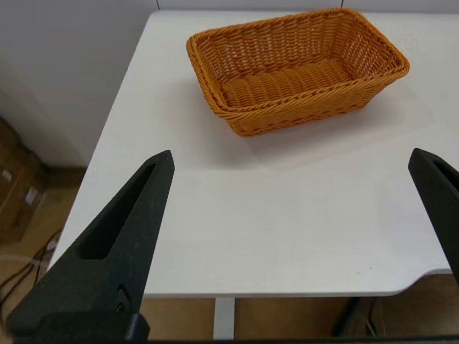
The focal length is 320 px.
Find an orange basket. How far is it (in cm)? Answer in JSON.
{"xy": [295, 66], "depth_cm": 56.1}
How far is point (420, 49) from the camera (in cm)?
62.2
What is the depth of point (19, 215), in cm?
104.8
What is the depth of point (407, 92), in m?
0.545
